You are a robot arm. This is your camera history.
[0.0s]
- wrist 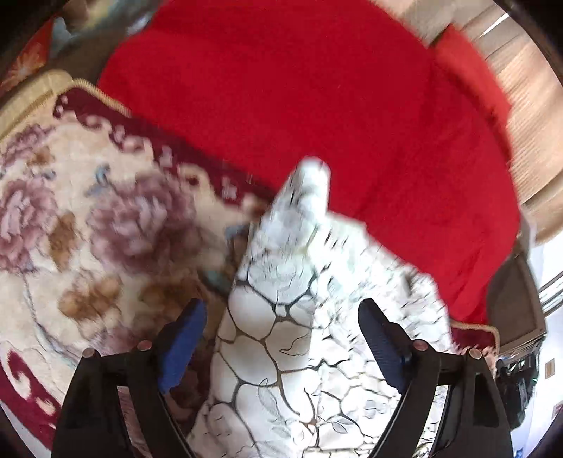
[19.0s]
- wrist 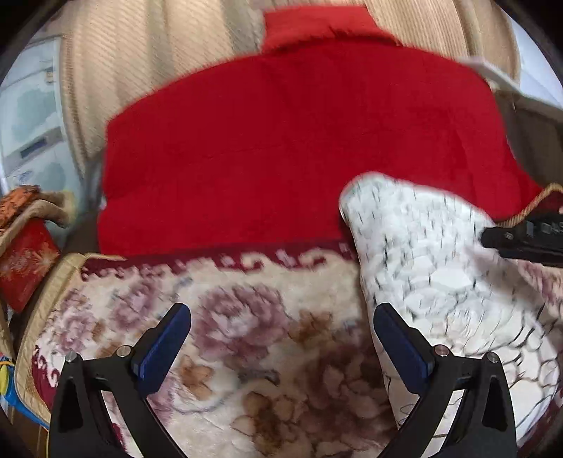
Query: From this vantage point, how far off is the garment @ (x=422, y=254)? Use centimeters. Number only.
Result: 17.0
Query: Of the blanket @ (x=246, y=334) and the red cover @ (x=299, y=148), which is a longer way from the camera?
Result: red cover
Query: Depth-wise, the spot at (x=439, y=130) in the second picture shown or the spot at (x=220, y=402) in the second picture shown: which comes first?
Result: spot at (x=220, y=402) in the second picture shown
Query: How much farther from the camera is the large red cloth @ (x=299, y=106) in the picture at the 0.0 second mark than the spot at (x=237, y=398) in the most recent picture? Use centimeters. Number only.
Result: 13.4
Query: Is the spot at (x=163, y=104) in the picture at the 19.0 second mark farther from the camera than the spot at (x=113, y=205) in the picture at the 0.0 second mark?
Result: Yes
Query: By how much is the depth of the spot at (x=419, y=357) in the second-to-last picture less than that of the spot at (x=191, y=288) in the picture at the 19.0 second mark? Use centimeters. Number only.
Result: 25.1
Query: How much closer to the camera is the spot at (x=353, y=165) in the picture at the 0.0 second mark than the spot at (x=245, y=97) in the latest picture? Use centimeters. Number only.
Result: 8.6
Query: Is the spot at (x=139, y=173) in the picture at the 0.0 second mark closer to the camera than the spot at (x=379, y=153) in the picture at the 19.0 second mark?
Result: Yes
